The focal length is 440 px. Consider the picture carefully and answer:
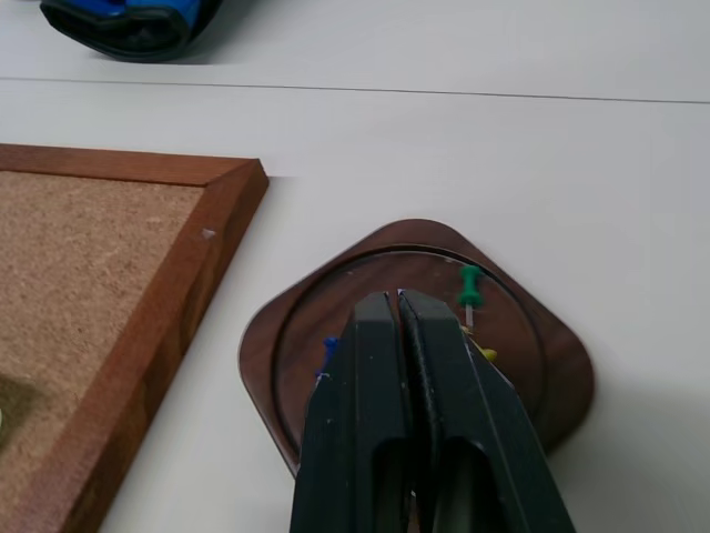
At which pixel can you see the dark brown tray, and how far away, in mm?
(560, 372), 128 mm

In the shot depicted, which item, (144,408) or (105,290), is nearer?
(144,408)

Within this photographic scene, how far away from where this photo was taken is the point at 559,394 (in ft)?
0.409

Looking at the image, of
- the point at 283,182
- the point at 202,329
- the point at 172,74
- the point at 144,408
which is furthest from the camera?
the point at 172,74

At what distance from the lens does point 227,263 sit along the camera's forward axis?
177 mm

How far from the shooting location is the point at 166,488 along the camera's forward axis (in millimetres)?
131

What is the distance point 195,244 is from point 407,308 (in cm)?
11.0

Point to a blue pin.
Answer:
[328, 349]

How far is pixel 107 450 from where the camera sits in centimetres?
12.9

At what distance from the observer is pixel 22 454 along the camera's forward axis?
133mm

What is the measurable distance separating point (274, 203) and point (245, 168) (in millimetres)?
20

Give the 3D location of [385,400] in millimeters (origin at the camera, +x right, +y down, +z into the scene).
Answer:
(5, 19, 62)

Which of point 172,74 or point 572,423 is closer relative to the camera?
point 572,423

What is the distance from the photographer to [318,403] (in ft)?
0.217

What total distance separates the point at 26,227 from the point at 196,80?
5.20 inches

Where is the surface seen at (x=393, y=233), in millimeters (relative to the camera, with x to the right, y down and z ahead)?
(17, -13, 165)

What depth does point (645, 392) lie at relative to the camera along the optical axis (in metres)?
0.126

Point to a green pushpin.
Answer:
(469,288)

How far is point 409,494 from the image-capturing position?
0.202 feet

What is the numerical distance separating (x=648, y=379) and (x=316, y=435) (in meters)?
0.116
